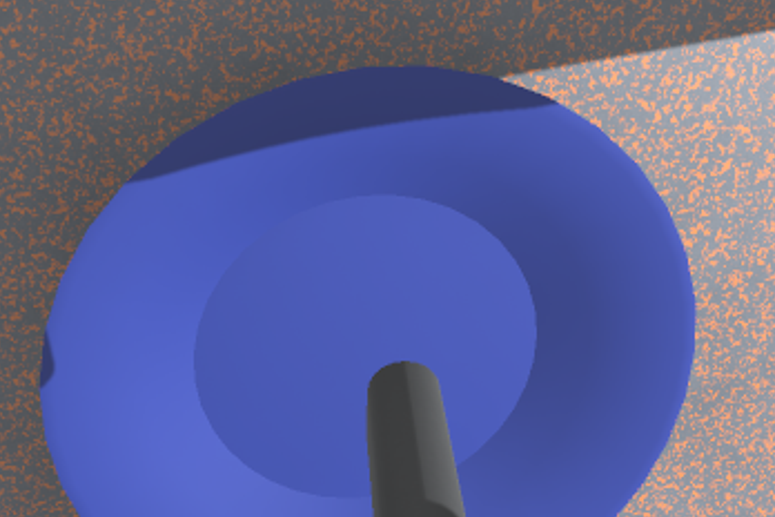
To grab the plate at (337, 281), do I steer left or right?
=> Going by the photo, right.
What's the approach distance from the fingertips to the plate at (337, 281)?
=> Something like 6.2 centimetres.
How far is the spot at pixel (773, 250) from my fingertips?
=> Around 16.2 centimetres to the spot at pixel (773, 250).
